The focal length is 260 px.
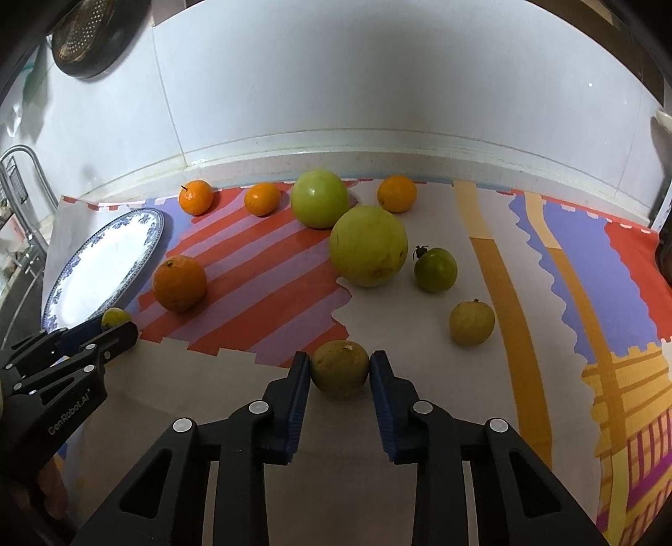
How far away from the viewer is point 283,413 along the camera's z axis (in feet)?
0.244

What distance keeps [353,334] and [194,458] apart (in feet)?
0.362

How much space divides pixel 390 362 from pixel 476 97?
0.819ft

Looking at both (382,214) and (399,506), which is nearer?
(399,506)

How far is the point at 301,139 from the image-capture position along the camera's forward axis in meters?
0.234

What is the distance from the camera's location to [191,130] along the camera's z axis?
224mm

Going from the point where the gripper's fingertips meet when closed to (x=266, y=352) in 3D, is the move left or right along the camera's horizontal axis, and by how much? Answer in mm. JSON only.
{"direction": "left", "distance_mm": 44}

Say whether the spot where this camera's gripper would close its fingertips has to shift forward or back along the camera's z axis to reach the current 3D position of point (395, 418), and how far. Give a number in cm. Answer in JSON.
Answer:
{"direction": "back", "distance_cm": 5.7}

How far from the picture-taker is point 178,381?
132 mm

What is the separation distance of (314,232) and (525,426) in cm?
20.7

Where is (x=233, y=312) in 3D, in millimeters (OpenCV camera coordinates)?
(-72, 16, 164)

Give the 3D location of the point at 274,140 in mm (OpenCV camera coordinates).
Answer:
(-70, -158, 237)

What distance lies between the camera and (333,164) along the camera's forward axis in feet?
0.790

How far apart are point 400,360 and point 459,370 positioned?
0.114ft

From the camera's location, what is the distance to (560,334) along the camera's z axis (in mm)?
132

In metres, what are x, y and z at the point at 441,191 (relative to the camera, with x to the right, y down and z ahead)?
(0.100, -0.097, 0.231)

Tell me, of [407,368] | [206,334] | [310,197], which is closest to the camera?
[407,368]

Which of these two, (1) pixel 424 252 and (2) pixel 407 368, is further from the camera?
(1) pixel 424 252

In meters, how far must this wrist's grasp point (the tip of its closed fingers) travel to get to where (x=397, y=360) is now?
0.031

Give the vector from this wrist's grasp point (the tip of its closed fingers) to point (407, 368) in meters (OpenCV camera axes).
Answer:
(0.035, 0.007, 0.004)

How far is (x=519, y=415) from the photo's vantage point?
0.105m

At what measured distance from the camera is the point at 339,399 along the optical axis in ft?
0.409

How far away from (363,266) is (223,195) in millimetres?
211

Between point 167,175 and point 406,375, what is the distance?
344mm

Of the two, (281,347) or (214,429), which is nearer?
(214,429)

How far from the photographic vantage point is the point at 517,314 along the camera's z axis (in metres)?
0.147

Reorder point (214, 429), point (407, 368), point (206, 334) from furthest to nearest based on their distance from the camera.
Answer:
point (206, 334) > point (407, 368) > point (214, 429)
